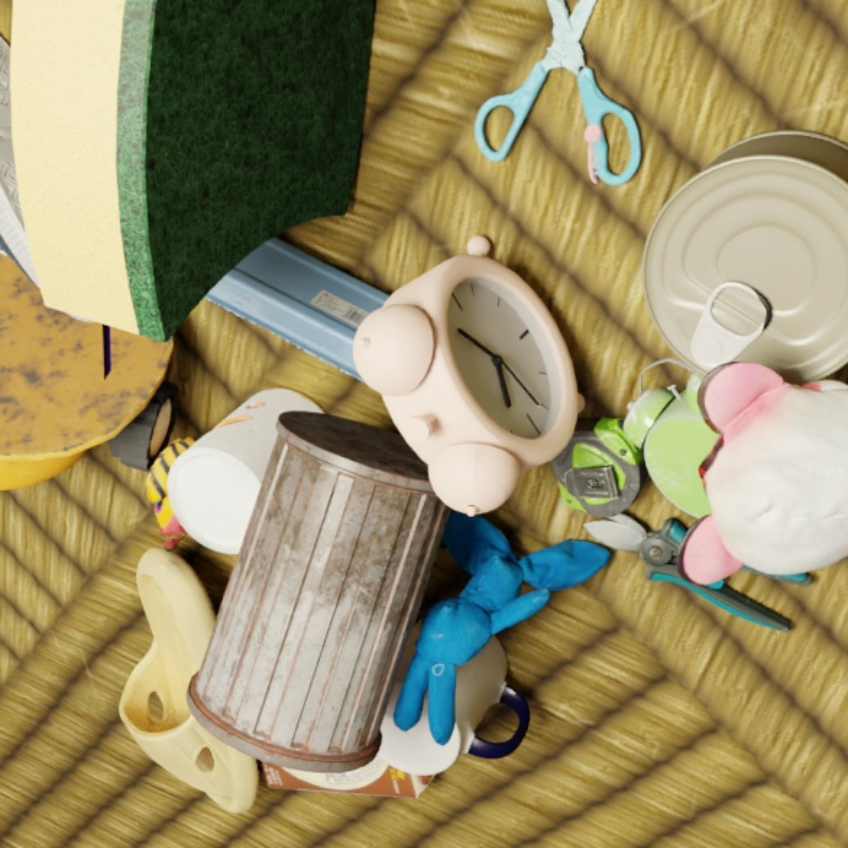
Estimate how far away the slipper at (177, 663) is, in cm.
105.5
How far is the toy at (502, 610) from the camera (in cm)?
87.6
